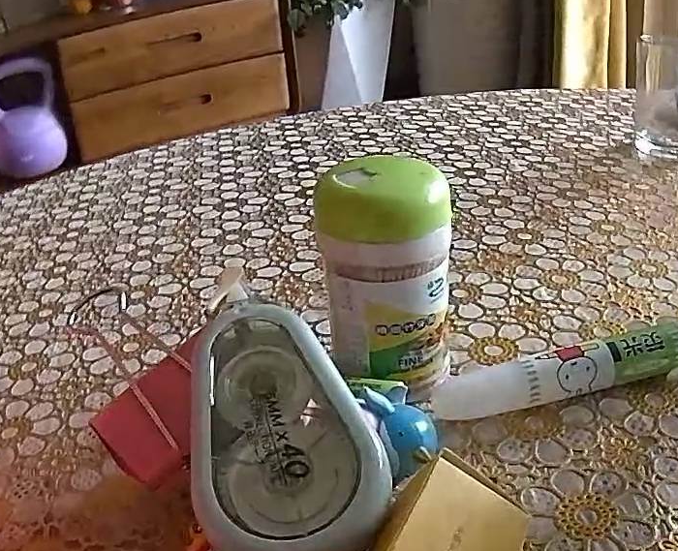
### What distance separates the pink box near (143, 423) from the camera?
The depth is 0.200 m.

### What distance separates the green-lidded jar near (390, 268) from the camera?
The depth is 0.223 m.

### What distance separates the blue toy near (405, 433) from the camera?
The depth is 0.193 m.

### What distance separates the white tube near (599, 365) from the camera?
The depth is 0.238 m.

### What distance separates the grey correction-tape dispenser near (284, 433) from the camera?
The depth is 0.179 m.

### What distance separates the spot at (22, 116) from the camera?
The depth is 1.420 m.

